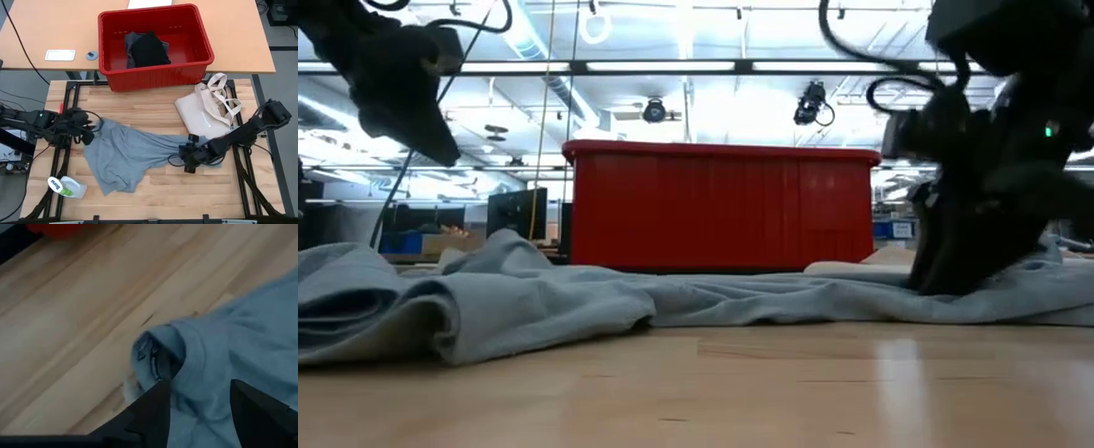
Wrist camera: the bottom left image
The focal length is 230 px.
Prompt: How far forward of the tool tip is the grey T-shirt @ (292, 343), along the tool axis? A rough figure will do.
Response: about 17 cm

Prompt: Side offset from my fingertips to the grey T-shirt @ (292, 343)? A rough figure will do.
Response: right: 13 cm

